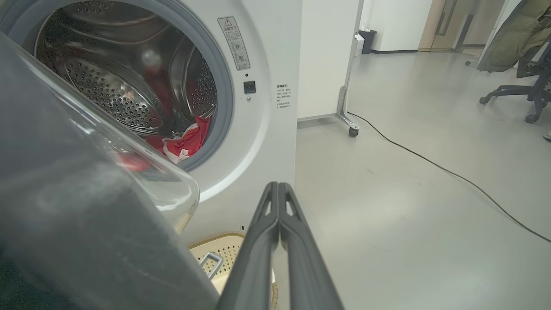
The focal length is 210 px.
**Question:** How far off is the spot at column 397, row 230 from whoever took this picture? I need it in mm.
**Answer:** 677 mm.

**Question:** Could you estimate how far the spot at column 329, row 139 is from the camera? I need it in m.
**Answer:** 1.122 m.

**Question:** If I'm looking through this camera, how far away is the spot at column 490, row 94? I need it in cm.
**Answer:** 154.3 cm.

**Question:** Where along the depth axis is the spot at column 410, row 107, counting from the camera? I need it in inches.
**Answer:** 57.0 in.

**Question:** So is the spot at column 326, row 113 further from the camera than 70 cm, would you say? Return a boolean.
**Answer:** True

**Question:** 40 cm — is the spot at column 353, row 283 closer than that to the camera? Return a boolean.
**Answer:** False

